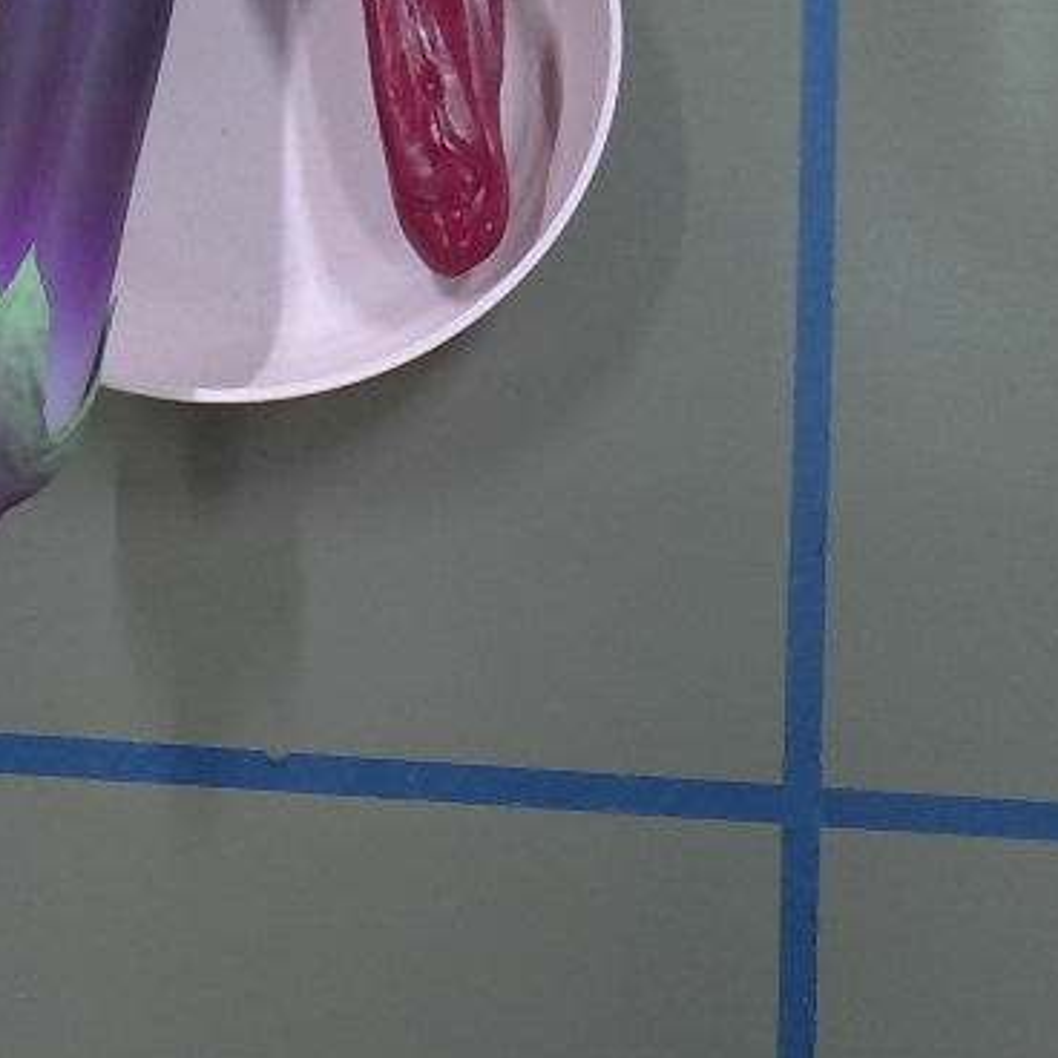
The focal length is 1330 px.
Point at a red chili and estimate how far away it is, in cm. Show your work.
Location: (435, 35)
Edges: (380, 131), (498, 129)
Size in pixels = √((498 - 380)² + (131 - 129)²) = 118 px
Real size ≈ 2.9 cm
Distance from the camera = focal length × real size / size in pixels = 1330 × 2.9 / 118 = 32.7 cm
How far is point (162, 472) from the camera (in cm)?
34.0
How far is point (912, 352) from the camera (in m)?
0.36
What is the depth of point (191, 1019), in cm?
32.5
